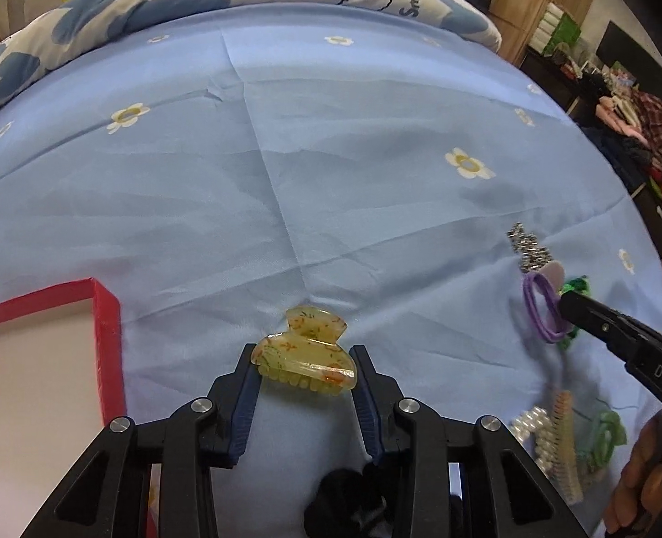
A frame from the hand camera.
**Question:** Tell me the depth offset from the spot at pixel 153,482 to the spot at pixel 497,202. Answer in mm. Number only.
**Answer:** 132

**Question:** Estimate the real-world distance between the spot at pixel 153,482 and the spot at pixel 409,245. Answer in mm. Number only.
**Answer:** 193

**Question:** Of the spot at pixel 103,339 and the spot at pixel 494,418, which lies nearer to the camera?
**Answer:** spot at pixel 494,418

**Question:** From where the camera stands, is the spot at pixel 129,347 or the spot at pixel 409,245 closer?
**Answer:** spot at pixel 129,347

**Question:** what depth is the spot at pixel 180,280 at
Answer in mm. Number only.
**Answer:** 136

